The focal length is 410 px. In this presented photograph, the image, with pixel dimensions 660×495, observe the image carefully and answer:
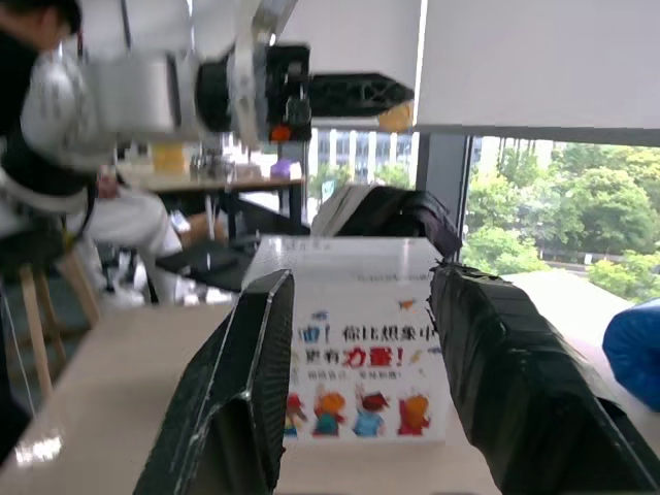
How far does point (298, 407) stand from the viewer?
32.9 centimetres

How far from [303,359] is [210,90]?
0.670 feet

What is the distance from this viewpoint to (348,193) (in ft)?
2.963

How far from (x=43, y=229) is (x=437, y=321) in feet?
1.085

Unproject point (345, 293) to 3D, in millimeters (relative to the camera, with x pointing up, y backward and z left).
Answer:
(-33, -297, -16)

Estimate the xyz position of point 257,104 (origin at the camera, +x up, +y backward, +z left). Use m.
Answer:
(0.093, -0.263, 0.043)

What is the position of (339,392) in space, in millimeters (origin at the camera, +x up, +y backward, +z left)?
(-116, -326, -13)

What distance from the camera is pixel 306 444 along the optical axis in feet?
1.109

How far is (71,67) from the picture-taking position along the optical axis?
25.3 cm

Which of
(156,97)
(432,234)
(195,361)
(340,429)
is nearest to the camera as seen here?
(195,361)

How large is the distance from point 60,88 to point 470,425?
11.41 inches

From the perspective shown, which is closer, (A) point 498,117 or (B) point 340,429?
(B) point 340,429

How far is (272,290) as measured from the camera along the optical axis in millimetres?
83

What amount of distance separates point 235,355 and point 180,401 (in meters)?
0.011

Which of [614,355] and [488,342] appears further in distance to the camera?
[614,355]

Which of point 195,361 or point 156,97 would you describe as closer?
point 195,361

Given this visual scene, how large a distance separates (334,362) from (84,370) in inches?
11.78

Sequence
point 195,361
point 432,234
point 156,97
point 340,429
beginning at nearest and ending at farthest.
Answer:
point 195,361 → point 156,97 → point 340,429 → point 432,234

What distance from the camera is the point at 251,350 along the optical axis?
0.068 meters

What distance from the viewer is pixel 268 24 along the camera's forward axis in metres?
0.275

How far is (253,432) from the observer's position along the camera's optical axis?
0.064 m

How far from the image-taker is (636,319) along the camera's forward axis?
344 mm
